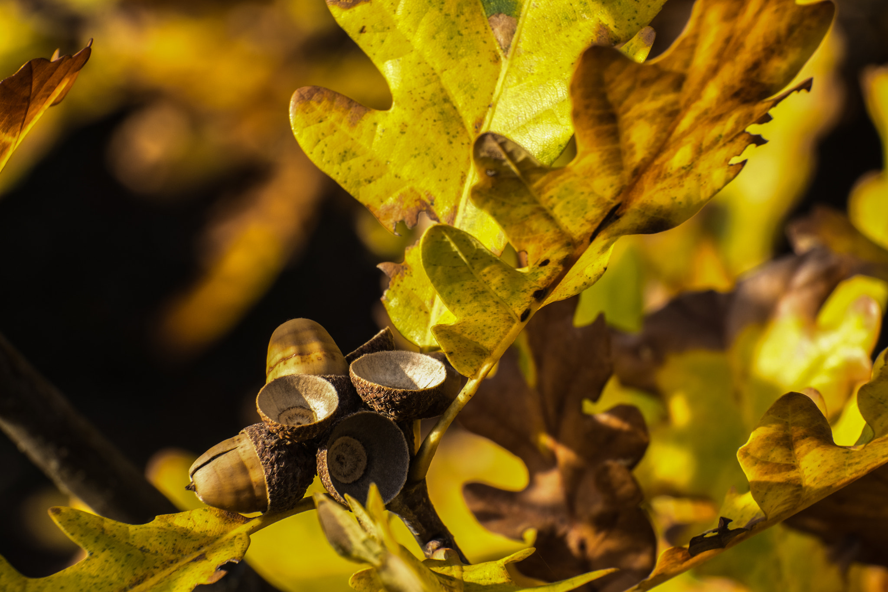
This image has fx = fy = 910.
**Hey, how wide's the leaf stem @ (442, 428)? Give it in millimeters. Answer in JSON.**
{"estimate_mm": 2}

**Give the true size of the leaf stem @ (442, 428) along its longest axis. Give it in millimeters. Answer in JSON.**
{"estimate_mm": 24}

**How long is the cluster of acorn @ (326, 423) physically? Give it in millimeters. Answer in JSON.**
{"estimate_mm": 46}

